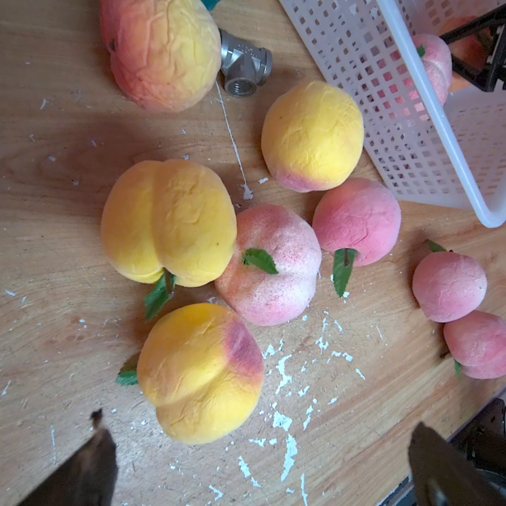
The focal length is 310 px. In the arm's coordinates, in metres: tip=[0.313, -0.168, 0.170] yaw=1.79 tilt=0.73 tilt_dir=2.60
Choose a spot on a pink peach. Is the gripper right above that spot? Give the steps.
Pink peach: at (268, 298)
Where the gripper would land: (165, 372)
Error right in the image ~ 0.063 m
Error up in the image ~ 0.037 m
Image right, in the arm's axes = (cos(yaw), sin(yaw)) = (cos(1.79), sin(1.79)) = (-0.217, 0.976)
Image up, in the arm's axes = (-sin(yaw), cos(yaw)) = (-0.976, -0.217)
Move = error right * image right + error up * image up = 0.063 * (-0.217, 0.976) + 0.037 * (-0.976, -0.217) = (-0.050, 0.053) m
New position = tip + move = (0.313, -0.168) + (-0.050, 0.053) = (0.263, -0.115) m
Length of the move = sqrt((-0.050)**2 + 0.053**2) = 0.073 m
Lined up (within 0.02 m)? 0.073 >= 0.02, so no
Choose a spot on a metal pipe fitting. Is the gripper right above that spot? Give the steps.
Metal pipe fitting: at (246, 62)
Where the gripper would land: (165, 372)
Error right in the image ~ 0.071 m
Error up in the image ~ 0.207 m
Image right, in the arm's axes = (cos(yaw), sin(yaw)) = (cos(1.79), sin(1.79)) = (-0.217, 0.976)
Image up, in the arm's axes = (-sin(yaw), cos(yaw)) = (-0.976, -0.217)
Move = error right * image right + error up * image up = 0.071 * (-0.217, 0.976) + 0.207 * (-0.976, -0.217) = (-0.217, 0.024) m
New position = tip + move = (0.313, -0.168) + (-0.217, 0.024) = (0.096, -0.144) m
Length of the move = sqrt((-0.217)**2 + 0.024**2) = 0.218 m
Lined up (within 0.02 m)? 0.218 >= 0.02, so no
